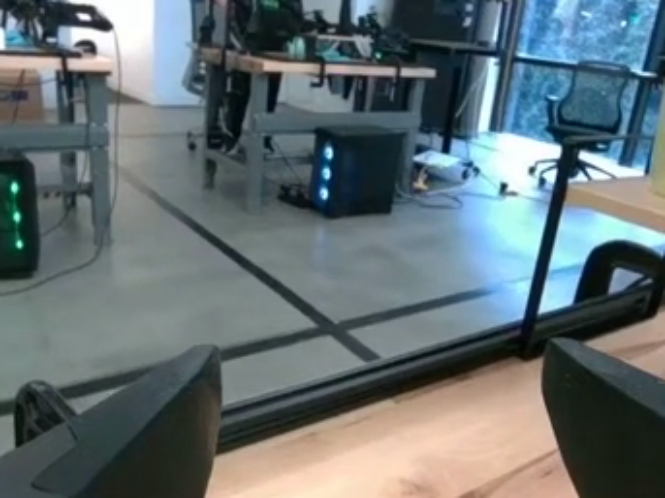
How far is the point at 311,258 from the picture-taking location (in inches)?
112.08

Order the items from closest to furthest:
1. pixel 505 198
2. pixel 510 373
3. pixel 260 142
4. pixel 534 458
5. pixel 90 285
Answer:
pixel 534 458 → pixel 510 373 → pixel 90 285 → pixel 260 142 → pixel 505 198

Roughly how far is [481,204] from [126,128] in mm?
2953

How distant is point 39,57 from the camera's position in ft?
7.865

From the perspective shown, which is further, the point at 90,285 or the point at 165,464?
the point at 90,285

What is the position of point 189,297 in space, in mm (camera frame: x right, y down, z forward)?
(-546, 184, 2373)

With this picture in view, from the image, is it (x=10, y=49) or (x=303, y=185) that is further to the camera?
(x=303, y=185)

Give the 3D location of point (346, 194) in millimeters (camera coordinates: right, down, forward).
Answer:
(70, -291, 3402)

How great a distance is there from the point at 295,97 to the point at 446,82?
992mm

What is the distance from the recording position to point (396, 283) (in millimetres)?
2666

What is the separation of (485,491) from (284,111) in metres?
3.144

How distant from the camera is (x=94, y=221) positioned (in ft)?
9.270

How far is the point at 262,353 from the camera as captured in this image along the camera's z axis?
2.019 metres

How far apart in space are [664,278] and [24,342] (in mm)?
1899

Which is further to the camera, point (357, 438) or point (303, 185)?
point (303, 185)

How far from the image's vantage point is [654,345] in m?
0.556

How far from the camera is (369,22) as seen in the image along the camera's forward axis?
347.5 cm

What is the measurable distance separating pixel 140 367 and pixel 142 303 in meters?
0.461

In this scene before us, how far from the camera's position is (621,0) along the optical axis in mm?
4305

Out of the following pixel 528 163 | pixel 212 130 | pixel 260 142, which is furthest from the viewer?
pixel 528 163

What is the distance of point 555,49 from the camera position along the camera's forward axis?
184.33 inches

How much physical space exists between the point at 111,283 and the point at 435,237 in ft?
5.434

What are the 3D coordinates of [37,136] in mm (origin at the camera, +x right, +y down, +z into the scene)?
(-1161, -442, 2451)
